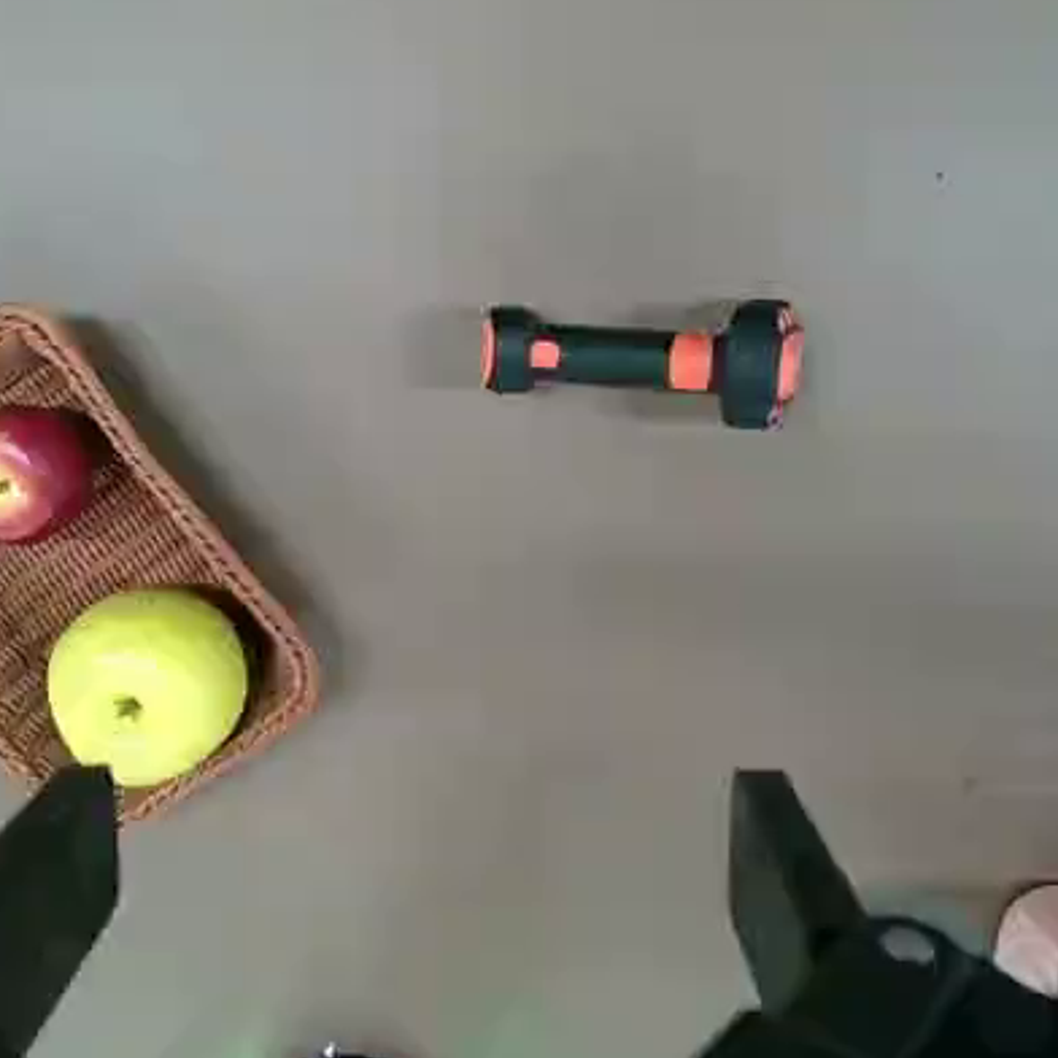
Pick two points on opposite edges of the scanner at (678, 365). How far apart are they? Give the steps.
Actual size ≈ 17.3 cm
Opposite edges: (481, 365), (800, 365)
Size in pixels = 800 - 481 = 319 px
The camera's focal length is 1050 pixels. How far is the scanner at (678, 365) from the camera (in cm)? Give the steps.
Distance = focal length · actual size / size in pixels = 1050 · 17.3 / 319 = 56.9 cm
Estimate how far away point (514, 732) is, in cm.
68.6
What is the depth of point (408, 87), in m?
0.62
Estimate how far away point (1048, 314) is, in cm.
64.3
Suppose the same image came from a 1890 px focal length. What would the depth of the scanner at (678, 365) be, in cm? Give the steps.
Distance = focal length · actual size / size in pixels = 1890 · 17.3 / 319 = 102.5 cm
